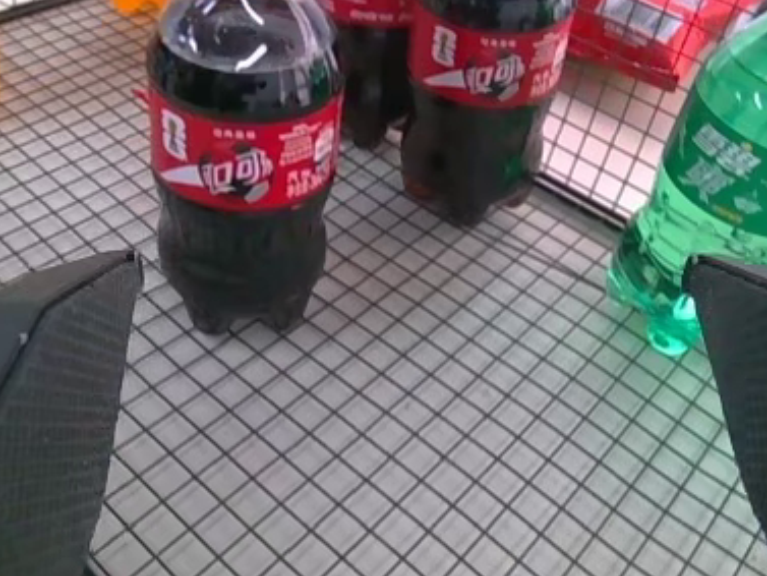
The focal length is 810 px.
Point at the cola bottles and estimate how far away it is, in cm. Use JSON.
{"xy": [241, 131], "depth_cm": 23.9}
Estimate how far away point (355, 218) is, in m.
0.360
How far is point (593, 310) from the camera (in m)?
0.333
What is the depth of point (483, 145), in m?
0.327
